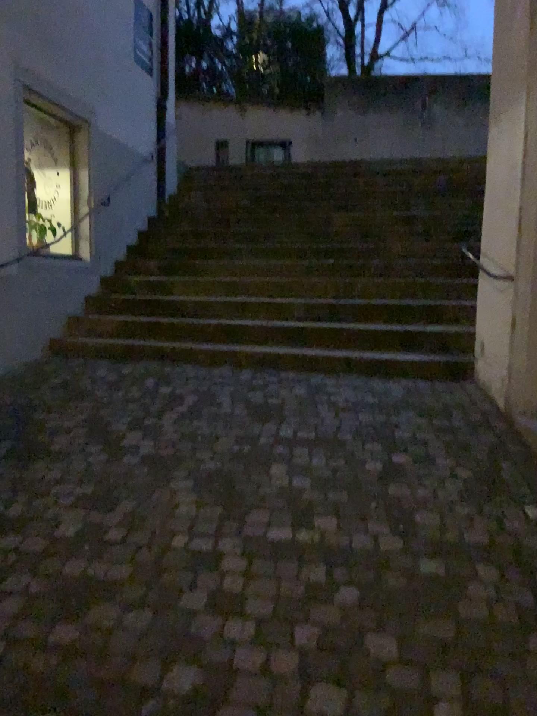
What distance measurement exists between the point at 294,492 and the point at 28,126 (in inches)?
137

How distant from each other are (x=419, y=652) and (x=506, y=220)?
2.78 meters

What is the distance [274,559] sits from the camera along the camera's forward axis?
6.94ft

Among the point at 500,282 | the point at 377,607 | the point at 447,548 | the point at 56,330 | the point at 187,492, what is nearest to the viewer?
the point at 377,607

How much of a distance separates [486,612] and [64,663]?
127cm

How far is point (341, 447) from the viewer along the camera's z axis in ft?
9.96

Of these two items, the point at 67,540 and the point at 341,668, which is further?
the point at 67,540

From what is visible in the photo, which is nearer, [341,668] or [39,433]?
[341,668]

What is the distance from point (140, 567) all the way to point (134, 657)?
428mm

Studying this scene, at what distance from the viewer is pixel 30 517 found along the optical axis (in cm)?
240

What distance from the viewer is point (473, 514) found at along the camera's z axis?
94.6 inches

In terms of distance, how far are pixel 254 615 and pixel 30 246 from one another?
3599 mm

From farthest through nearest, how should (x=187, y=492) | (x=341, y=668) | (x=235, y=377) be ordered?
(x=235, y=377) → (x=187, y=492) → (x=341, y=668)

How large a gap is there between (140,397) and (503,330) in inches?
92.6

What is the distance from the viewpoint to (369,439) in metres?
3.14

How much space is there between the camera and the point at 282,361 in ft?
14.9

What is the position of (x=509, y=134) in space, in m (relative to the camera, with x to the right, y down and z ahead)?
(1.44, -1.29, 3.52)

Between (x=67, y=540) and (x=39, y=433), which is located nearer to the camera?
(x=67, y=540)

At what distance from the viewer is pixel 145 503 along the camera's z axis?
251 centimetres

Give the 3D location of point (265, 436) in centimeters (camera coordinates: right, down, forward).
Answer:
(-1, 47, 320)

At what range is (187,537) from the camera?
7.42 feet

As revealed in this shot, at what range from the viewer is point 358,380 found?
420cm

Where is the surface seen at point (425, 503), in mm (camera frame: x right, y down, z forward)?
(665, 646, 2486)
